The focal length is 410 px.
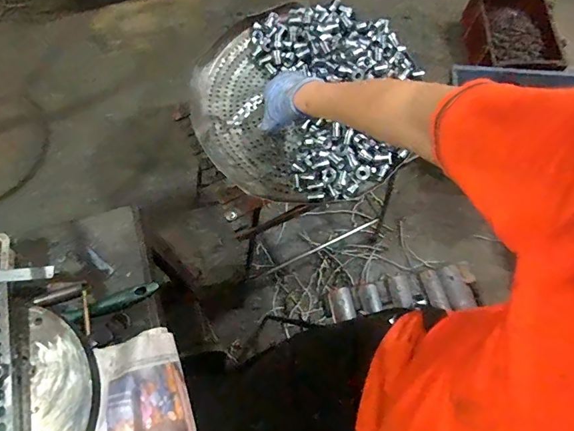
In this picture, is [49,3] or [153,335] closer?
[153,335]

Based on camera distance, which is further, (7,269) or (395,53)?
(395,53)

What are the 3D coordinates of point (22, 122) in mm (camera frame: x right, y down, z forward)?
(-901, -315, 1337)

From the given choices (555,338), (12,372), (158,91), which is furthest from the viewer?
(158,91)

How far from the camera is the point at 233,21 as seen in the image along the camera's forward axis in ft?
5.61

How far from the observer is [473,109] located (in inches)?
12.30

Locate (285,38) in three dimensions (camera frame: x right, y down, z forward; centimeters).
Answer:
(-0.6, -31.3, 71.9)

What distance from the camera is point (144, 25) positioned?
157.6 centimetres

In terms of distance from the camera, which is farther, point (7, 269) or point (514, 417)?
point (7, 269)

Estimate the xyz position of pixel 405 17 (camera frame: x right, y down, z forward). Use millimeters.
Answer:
(550, -927, 1939)

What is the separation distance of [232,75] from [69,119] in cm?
100.9

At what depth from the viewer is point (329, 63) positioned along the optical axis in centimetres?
67.8

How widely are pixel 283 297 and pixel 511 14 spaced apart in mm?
1348

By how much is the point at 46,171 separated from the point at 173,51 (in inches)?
27.35

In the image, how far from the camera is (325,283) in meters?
1.28

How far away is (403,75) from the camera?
27.05 inches

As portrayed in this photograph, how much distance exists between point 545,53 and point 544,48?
1.9cm

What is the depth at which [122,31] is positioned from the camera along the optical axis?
1.54 metres

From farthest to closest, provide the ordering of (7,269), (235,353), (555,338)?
1. (235,353)
2. (7,269)
3. (555,338)

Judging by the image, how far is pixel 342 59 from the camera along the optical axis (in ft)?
2.19

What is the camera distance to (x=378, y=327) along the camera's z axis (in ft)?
2.01

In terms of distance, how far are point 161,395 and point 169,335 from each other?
8.0cm

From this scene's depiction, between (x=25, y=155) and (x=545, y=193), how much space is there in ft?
5.00
